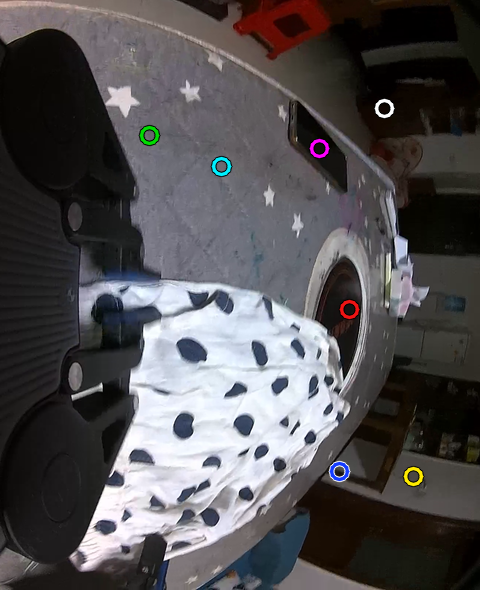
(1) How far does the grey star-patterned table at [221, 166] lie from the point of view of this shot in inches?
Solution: 8.3 inches
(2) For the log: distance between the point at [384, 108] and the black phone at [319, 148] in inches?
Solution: 140.1 inches
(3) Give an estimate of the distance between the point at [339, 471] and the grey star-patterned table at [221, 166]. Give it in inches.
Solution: 113.3 inches
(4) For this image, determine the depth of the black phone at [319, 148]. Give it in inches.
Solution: 12.5 inches
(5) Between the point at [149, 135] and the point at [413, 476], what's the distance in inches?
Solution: 123.2 inches
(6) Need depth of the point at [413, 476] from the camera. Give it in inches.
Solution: 68.6 inches
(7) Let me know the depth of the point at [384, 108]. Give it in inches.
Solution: 93.4 inches
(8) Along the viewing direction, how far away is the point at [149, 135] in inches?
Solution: 6.4 inches
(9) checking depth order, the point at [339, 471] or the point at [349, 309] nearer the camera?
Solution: the point at [349, 309]
